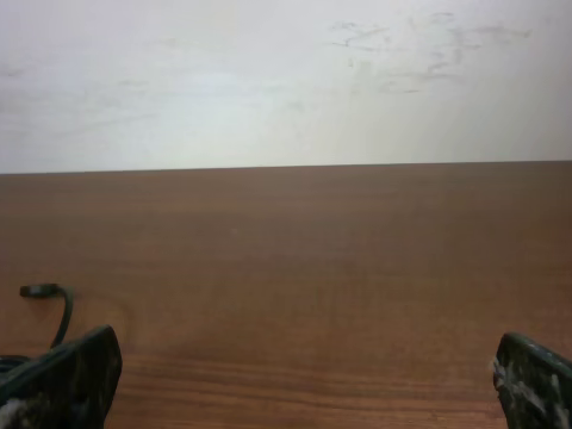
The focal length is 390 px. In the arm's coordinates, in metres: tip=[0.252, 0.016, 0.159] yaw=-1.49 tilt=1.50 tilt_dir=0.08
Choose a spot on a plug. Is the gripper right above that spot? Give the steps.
Plug: at (39, 292)
Going straight down, the gripper lands: below the picture
Error right in the picture: about -0.286 m
Error up in the picture: about 0.234 m
Picture right, in the arm's axes = (cos(yaw), sin(yaw)) = (cos(-1.49), sin(-1.49)) = (0.081, -0.997)
Picture up, in the arm's axes = (-sin(yaw), cos(yaw)) = (0.997, 0.081)
Move = error right * picture right + error up * picture up = -0.286 * (0.081, -0.997) + 0.234 * (0.997, 0.081) = (0.210, 0.304) m
New position = tip + move = (0.252, 0.016) + (0.210, 0.304) = (0.462, 0.320) m
Distance to move = sqrt(0.210^2 + 0.304^2) = 0.369 m
Lined up (within 0.02 m)? 0.369 >= 0.02, so no
